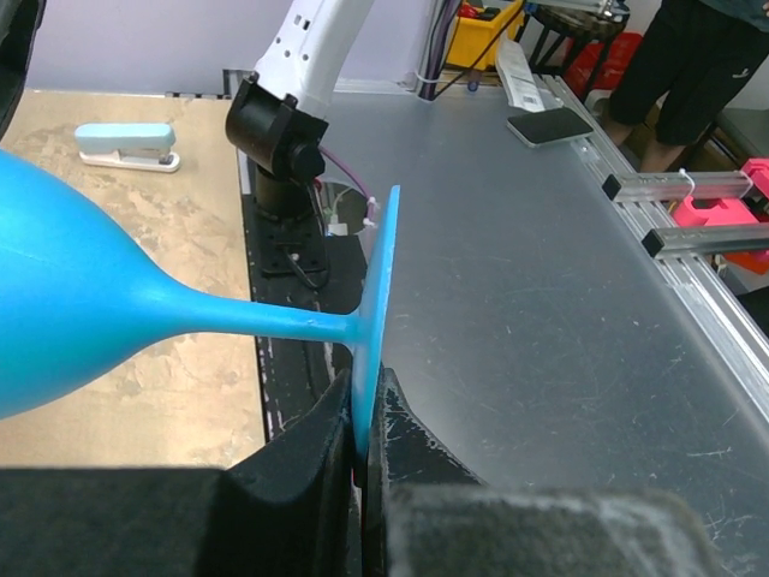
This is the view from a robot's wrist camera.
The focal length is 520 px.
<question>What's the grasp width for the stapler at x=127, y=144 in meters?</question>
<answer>about 0.051 m</answer>
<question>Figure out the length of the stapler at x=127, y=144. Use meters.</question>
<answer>about 0.101 m</answer>
